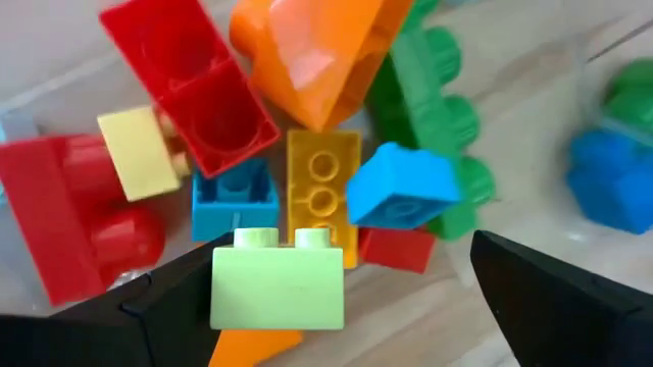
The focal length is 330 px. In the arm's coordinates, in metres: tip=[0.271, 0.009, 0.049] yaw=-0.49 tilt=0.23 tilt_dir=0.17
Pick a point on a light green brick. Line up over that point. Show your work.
Light green brick: at (278, 289)
Where the gripper would land: (336, 212)
Error right in the image ≈ -0.027 m
Error up in the image ≈ 0.000 m
Image right, in the arm's axes = (cos(yaw), sin(yaw)) = (cos(-0.49), sin(-0.49)) = (0.882, -0.471)
Image up, in the arm's axes = (-sin(yaw), cos(yaw)) = (0.471, 0.882)
Move = error right * image right + error up * image up = -0.027 * (0.882, -0.471) + 0.000 * (0.471, 0.882) = (-0.024, 0.013) m
Target = tip + move = (0.271, 0.009) + (-0.024, 0.013) = (0.247, 0.022) m
Length of the move = sqrt((-0.024)^2 + 0.013^2) = 0.027 m
Lined up to begin with (within 0.02 m)? 0.027 >= 0.02, so no
